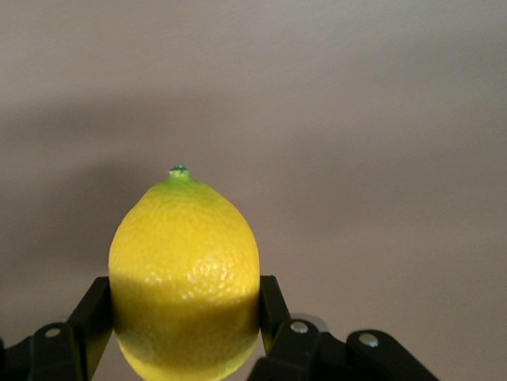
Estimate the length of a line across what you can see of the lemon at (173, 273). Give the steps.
Real span ≈ 5.9 cm
Opposite edges: (108, 273), (259, 273)
Apparent span = 259 - 108 = 151 px
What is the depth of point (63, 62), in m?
0.265
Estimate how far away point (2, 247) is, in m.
0.303
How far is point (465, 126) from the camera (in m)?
0.286
